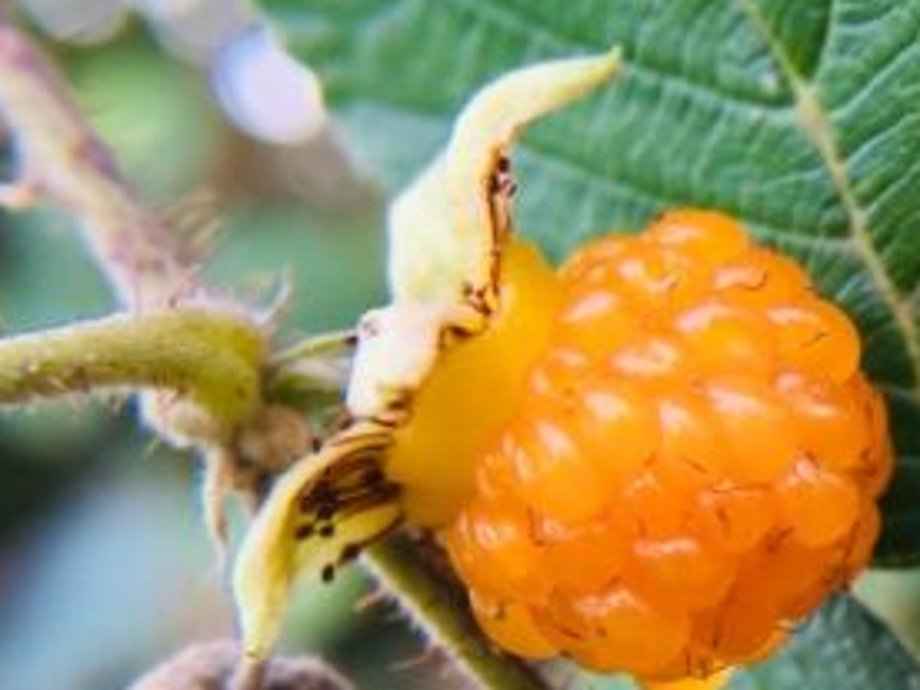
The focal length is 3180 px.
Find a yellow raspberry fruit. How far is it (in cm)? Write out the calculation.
Pixel: (651, 458)
Edge pixels: (445, 538), (858, 365)
Size in the image = √((858 - 445)² + (538 - 365)²) = 448 px
True size ≈ 1.2 cm
Distance from the camera = focal length · true size / size in the image = 3180 · 1.2 / 448 = 8.5 cm
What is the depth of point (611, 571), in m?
0.083
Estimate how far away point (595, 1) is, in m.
0.094
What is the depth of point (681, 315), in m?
0.085
